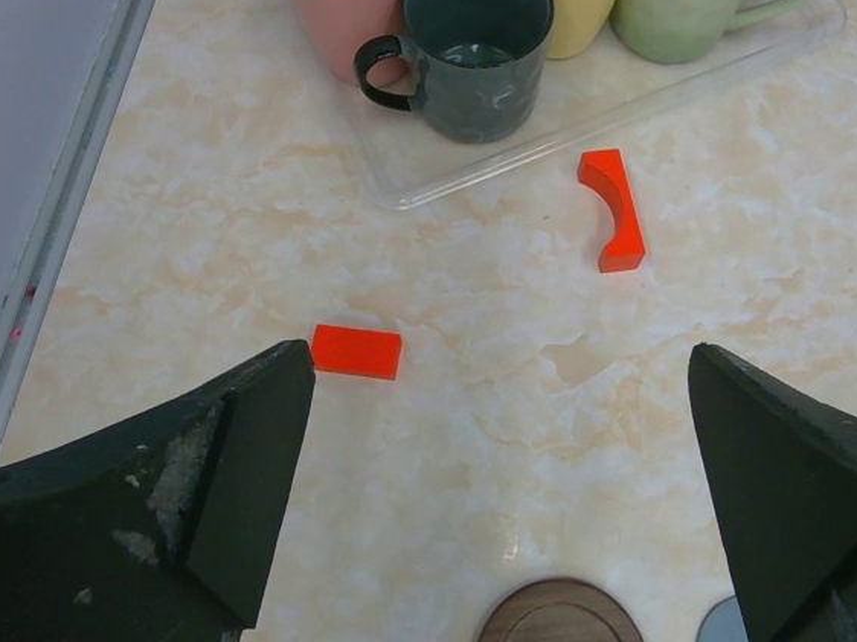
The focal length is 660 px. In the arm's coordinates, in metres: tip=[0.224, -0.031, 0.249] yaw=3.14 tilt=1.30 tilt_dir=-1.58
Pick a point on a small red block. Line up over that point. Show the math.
Small red block: at (353, 351)
Spot straight below the gripper: (484, 488)
Gap right in the picture ≈ -0.077 m
Gap up in the picture ≈ 0.075 m
Picture right, in the arm's axes = (cos(yaw), sin(yaw)) = (cos(3.14), sin(3.14)) = (-1.000, 0.002)
Picture up, in the arm's axes = (-sin(yaw), cos(yaw)) = (-0.002, -1.000)
Move = gap right × picture right + gap up × picture up = -0.077 × (-1.000, 0.002) + 0.075 × (-0.002, -1.000) = (0.077, -0.075) m
Target = tip + move = (0.224, -0.031) + (0.077, -0.075) = (0.301, -0.106) m
Distance to move = √(0.077² + (-0.075)²) = 0.107 m
Lined up to begin with (within 0.02 m)? 0.107 ≥ 0.02, so no
